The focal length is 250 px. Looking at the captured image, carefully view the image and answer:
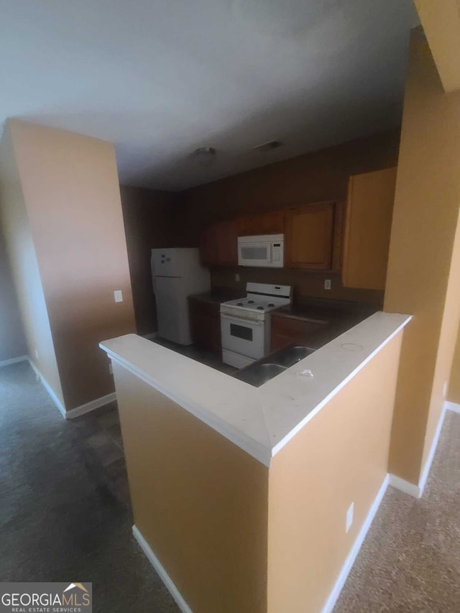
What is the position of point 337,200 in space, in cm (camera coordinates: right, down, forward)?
(106, -105, 251)

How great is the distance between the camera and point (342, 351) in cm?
99

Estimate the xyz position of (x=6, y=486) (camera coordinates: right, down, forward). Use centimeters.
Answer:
(-154, 124, 174)

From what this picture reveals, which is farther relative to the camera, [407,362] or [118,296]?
[118,296]

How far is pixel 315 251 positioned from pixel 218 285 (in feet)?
6.32

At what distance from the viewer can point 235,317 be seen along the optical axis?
321 centimetres

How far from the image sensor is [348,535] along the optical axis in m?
1.23

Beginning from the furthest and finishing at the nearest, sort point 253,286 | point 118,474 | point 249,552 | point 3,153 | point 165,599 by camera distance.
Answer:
point 253,286 > point 3,153 > point 118,474 > point 165,599 > point 249,552

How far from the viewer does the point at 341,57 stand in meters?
1.39

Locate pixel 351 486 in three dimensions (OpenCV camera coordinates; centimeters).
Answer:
(56, 82, 116)

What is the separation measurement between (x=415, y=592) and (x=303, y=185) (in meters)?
3.29

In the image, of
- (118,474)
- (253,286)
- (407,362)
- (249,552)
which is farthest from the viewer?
(253,286)

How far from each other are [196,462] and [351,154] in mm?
3046

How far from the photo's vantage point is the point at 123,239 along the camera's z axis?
2559 millimetres

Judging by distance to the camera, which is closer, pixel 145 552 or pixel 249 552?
pixel 249 552

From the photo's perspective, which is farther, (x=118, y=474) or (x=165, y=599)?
(x=118, y=474)

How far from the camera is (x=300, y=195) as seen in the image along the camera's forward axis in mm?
3041

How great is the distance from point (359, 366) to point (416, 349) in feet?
2.81

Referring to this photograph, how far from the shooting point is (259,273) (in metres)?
3.63

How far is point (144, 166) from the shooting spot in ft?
10.1

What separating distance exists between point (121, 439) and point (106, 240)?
71.4 inches

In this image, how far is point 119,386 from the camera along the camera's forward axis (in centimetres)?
114

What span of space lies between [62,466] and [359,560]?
2025 mm
